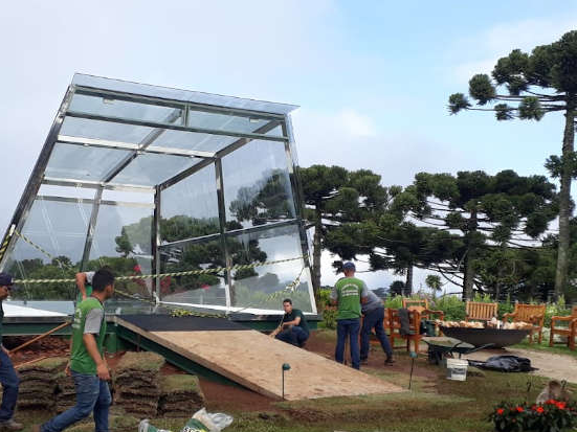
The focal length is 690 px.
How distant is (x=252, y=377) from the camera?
8619 millimetres

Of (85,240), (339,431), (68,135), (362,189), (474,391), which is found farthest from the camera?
(362,189)

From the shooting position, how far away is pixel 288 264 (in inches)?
551

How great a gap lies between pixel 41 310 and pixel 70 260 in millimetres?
2210

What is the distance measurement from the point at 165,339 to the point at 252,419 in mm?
2831

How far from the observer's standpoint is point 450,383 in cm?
1013

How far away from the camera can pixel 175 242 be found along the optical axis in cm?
1667

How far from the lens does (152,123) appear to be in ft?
40.8

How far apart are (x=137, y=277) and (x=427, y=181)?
23.6 m

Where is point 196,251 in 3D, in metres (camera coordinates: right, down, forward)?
(-2.16, 0.83, 16.04)

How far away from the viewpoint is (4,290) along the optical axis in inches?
257

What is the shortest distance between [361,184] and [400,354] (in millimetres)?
26543

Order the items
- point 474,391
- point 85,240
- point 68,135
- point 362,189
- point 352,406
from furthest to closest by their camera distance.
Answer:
point 362,189
point 85,240
point 68,135
point 474,391
point 352,406

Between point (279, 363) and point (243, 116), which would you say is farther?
point (243, 116)

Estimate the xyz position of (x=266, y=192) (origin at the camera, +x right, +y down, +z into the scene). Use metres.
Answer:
(-0.46, -0.48, 14.42)

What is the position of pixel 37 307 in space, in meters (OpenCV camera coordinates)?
(-5.19, 1.88, 14.12)

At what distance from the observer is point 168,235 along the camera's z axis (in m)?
16.9

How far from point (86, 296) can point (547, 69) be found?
29.6 metres

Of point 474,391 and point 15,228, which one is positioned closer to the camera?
point 474,391

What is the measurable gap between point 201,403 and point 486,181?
3289 centimetres

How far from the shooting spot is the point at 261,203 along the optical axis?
14.5m

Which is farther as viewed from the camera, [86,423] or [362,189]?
[362,189]

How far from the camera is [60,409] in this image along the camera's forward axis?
24.2 ft
